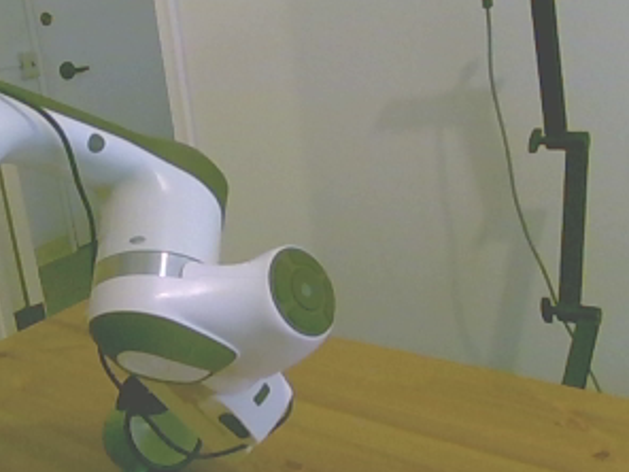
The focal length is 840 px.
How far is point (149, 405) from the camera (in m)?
0.82
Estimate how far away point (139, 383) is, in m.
0.81
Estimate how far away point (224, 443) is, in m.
0.77
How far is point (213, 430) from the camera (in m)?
0.77
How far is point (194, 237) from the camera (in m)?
0.62
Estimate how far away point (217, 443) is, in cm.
77.9
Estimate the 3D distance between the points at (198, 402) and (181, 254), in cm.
16.7
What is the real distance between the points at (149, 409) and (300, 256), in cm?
29.4
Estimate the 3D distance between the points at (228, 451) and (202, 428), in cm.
3.2
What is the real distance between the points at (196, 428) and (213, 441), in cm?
2.0
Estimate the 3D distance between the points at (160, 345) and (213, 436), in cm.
22.5
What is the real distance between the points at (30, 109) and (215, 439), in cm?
37.3
